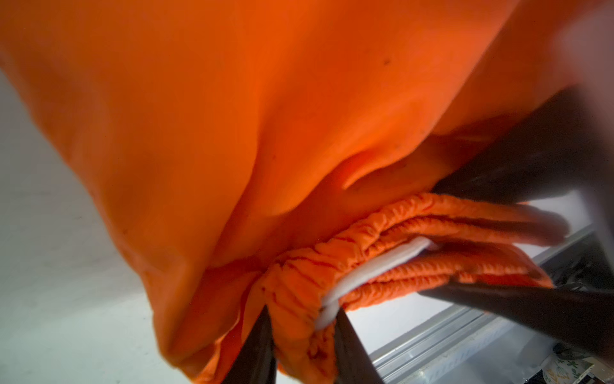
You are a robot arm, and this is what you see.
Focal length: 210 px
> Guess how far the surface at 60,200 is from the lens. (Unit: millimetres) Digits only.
74
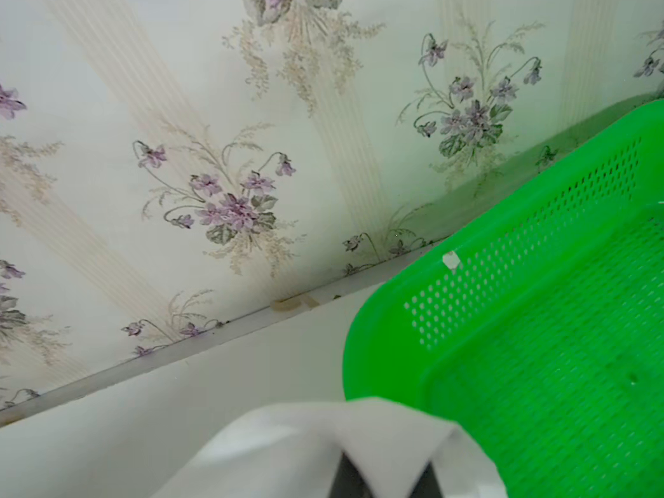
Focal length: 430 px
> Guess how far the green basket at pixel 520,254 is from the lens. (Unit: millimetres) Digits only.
360
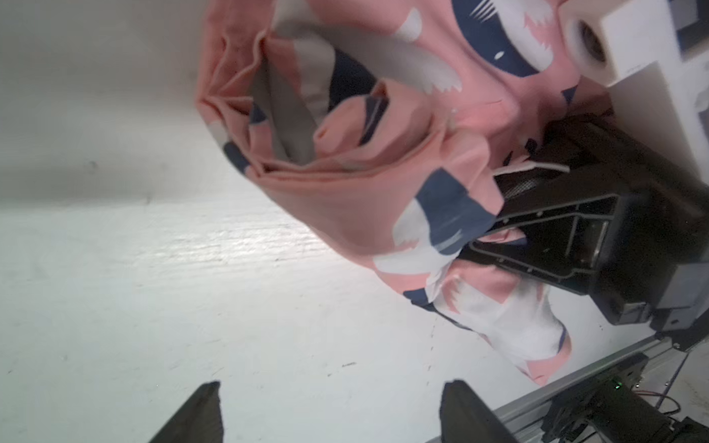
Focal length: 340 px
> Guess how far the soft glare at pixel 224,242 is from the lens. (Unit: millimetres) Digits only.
145
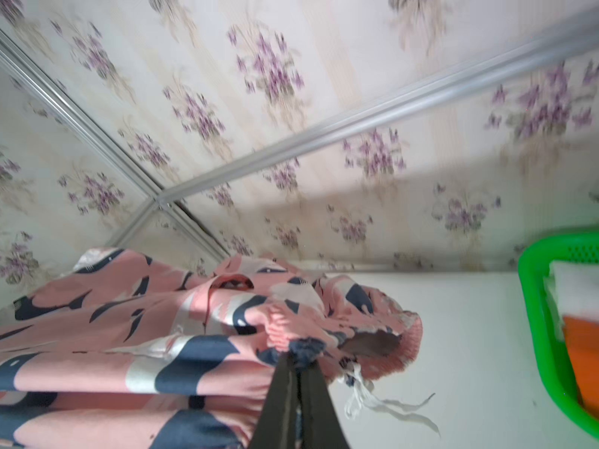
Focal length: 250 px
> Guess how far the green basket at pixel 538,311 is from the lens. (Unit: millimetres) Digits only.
391
